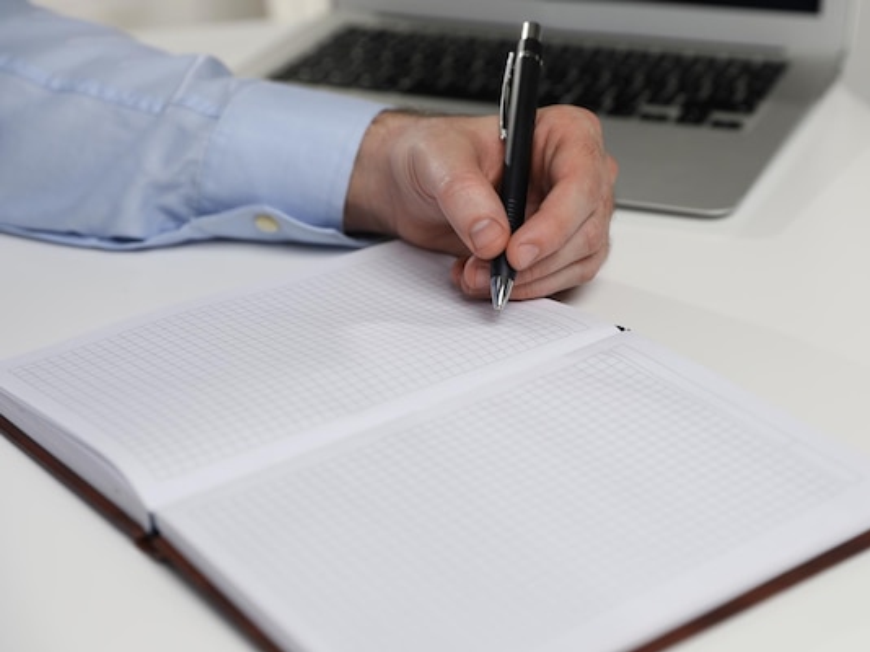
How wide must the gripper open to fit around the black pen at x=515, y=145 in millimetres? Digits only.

11

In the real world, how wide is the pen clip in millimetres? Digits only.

4

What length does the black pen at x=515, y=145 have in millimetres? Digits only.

125

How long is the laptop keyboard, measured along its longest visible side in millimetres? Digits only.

278

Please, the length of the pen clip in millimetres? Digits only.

39

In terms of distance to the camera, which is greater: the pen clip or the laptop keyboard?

laptop keyboard

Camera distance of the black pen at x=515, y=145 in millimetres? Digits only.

862

